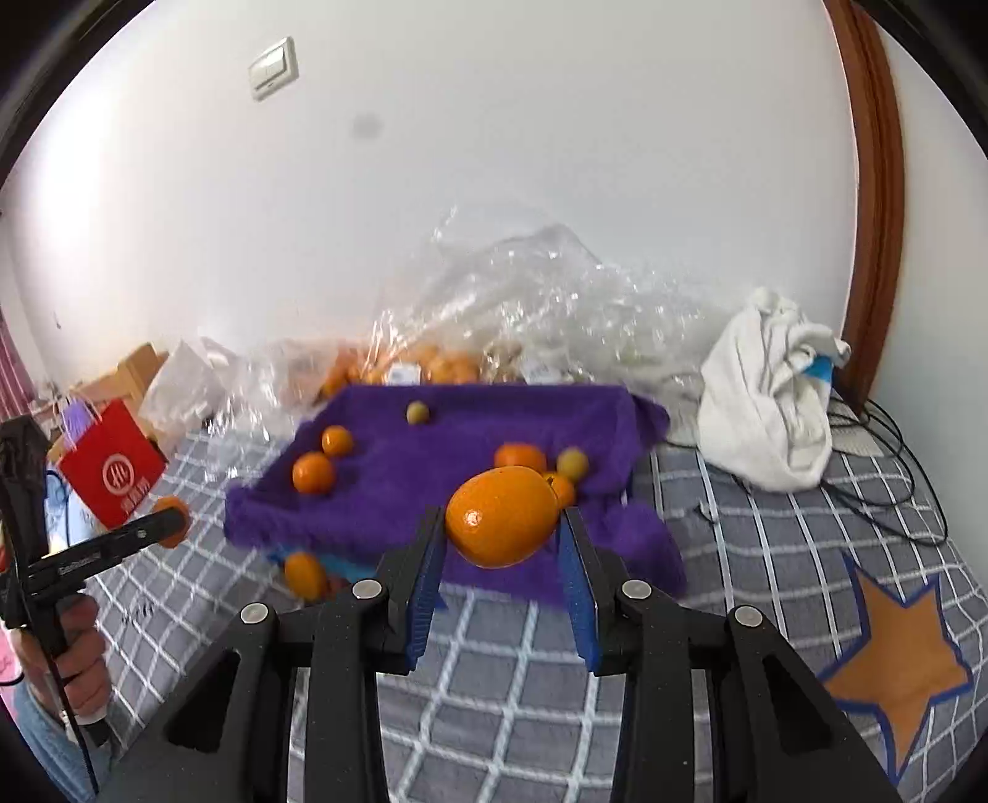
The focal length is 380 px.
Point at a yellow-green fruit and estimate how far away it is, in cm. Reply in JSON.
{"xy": [571, 464], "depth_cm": 29.6}
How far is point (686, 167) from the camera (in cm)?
33.3
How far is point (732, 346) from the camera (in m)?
0.301
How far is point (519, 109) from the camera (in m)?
0.331
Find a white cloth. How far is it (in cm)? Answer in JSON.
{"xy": [763, 427], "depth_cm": 24.0}
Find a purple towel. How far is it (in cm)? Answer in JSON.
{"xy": [399, 469], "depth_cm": 35.0}
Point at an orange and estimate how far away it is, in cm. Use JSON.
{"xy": [502, 514], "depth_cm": 10.8}
